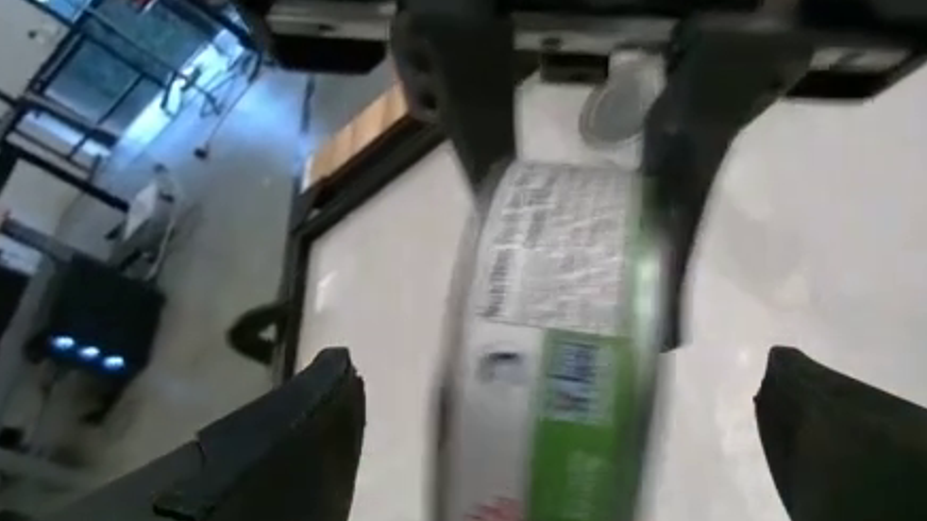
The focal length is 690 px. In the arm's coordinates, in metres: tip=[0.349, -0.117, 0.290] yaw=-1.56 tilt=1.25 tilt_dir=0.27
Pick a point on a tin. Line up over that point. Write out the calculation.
Tin: at (551, 388)
Going straight down, the gripper lands at: (559, 386)
Error right in the image: about 0.002 m
Error up in the image: about -0.003 m
Image right, in the arm's axes = (cos(yaw), sin(yaw)) = (cos(-1.56), sin(-1.56)) = (0.011, -1.000)
Image up, in the arm's axes = (-sin(yaw), cos(yaw)) = (1.000, 0.011)
Move = error right * image right + error up * image up = 0.002 * (0.011, -1.000) + (-0.003) * (1.000, 0.011) = (-0.003, -0.002) m
New position = tip + move = (0.349, -0.117) + (-0.003, -0.002) = (0.346, -0.119) m
Distance to move = sqrt((-0.003)^2 + (-0.002)^2) = 0.004 m
Lined up already (within 0.02 m)? 0.004 < 0.02, so yes
